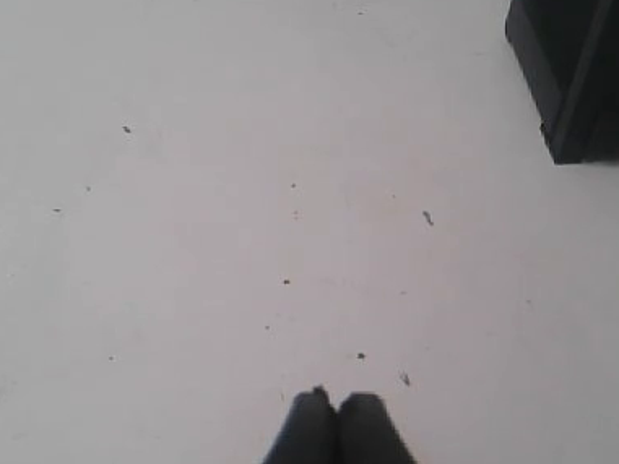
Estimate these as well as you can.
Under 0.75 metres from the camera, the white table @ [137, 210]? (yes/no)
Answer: Yes
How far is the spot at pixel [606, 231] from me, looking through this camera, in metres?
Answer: 0.324 metres
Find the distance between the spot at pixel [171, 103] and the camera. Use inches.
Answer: 14.8 inches
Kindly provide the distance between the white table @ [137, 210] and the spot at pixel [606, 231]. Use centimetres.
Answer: 19.2 centimetres
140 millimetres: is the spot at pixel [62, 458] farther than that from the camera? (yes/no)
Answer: Yes
